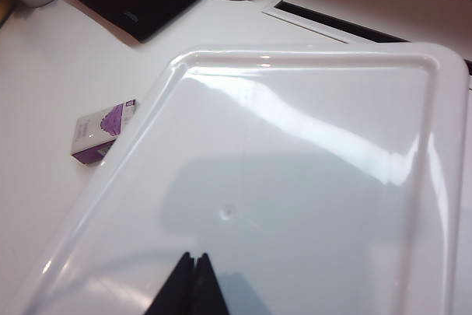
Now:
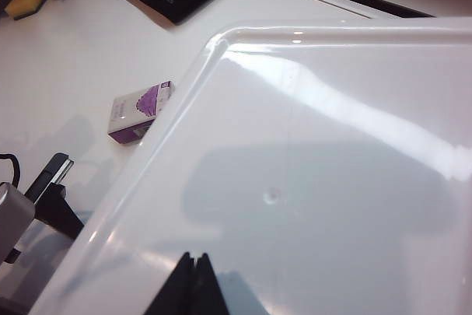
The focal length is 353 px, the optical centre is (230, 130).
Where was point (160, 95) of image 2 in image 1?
[125, 113]
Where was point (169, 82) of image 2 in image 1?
[133, 101]
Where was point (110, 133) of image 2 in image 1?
[73, 154]
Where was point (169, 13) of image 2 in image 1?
[134, 31]
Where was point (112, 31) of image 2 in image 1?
[76, 49]
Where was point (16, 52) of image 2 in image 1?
out of view
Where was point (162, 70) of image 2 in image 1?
[127, 88]
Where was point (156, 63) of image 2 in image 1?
[121, 81]
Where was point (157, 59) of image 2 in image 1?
[122, 77]
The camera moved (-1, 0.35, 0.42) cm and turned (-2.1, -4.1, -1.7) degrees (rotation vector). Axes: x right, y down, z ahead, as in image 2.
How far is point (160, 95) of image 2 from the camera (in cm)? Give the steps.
Match in image 1: (125, 113)
Lens distortion: small
With the camera's turn undone = (125, 113) rotated by (2.1, 4.1, 1.7) degrees = (152, 98)
Parallax in x = 152 - 160 = -8 px, too small to triangulate
Depth ≈ 38.7 cm
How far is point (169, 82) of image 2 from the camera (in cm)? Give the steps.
Match in image 1: (133, 101)
Lens distortion: small
With the camera's turn undone = (133, 101) rotated by (2.1, 4.1, 1.7) degrees = (160, 86)
Parallax in x = 160 - 169 = -9 px, too small to triangulate
Depth ≈ 39.7 cm
